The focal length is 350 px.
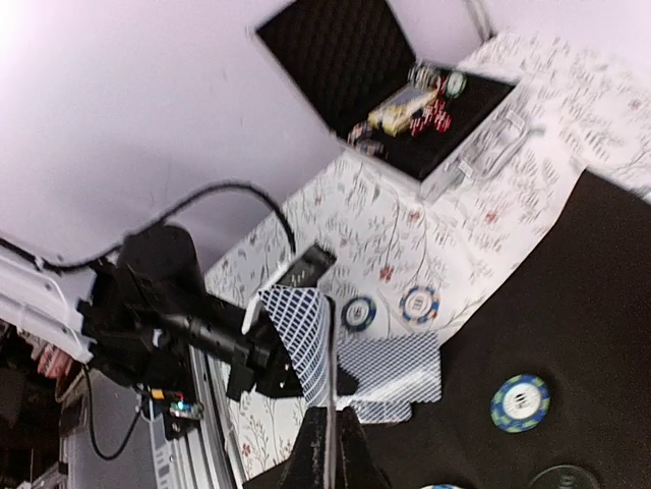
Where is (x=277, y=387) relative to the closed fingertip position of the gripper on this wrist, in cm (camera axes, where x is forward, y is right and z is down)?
(19.0, -4.5, 7.4)

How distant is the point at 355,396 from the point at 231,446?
17.8 cm

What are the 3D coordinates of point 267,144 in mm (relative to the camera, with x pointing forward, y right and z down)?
(545, -98, -159)

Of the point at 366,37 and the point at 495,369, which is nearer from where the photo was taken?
the point at 495,369

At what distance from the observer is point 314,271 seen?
0.864 feet

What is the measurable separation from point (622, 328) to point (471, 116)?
0.314 m

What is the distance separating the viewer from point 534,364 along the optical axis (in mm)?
231

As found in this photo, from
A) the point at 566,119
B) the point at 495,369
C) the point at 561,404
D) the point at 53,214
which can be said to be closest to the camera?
the point at 561,404

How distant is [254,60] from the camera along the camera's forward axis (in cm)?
45.8

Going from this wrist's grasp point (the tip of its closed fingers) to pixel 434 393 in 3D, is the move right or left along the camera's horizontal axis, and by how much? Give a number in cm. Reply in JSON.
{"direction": "right", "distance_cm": 8.8}

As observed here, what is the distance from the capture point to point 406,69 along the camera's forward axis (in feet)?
1.630

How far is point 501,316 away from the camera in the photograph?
26.8cm

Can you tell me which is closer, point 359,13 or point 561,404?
point 561,404

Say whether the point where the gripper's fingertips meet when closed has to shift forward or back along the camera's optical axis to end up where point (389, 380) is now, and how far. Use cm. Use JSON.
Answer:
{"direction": "forward", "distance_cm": 18.8}

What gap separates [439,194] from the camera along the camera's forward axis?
0.380 m

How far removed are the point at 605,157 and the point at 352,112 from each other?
36.0 centimetres

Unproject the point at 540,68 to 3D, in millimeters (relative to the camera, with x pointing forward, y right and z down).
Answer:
(394, 309, -251)

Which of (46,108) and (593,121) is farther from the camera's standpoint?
(46,108)

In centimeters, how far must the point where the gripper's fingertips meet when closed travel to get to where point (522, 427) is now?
18.9

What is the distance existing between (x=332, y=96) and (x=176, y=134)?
0.801 ft

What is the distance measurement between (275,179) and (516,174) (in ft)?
1.275

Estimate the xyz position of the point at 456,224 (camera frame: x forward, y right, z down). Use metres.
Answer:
(0.349, 0.136, -0.019)

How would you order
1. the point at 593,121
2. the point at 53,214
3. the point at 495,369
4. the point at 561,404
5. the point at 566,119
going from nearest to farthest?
the point at 561,404, the point at 495,369, the point at 593,121, the point at 566,119, the point at 53,214

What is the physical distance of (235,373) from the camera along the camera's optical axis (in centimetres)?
25.9

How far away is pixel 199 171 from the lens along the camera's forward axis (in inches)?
20.85

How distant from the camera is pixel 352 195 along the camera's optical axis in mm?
466

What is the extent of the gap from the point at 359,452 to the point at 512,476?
221 mm
